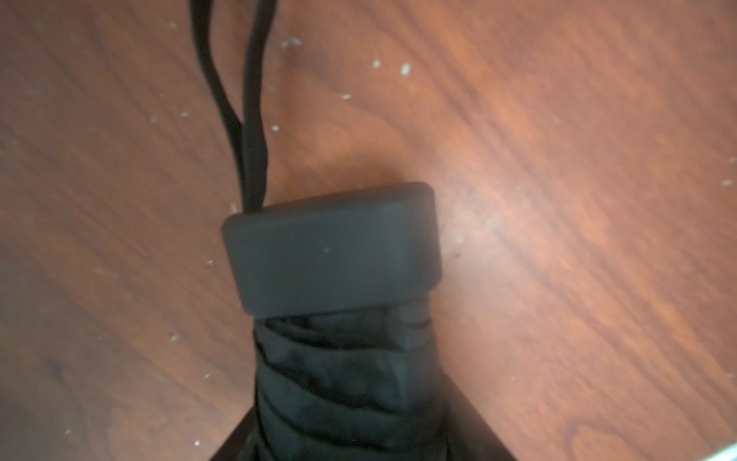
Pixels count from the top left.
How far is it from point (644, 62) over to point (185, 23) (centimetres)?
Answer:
~12.2 centimetres
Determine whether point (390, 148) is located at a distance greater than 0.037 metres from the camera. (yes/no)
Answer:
yes
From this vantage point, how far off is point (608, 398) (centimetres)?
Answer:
9.5 centimetres or so.
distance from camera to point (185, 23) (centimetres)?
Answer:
7.0 centimetres from the camera.
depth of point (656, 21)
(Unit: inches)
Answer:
About 2.6 inches.
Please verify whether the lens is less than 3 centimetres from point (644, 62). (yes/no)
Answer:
no
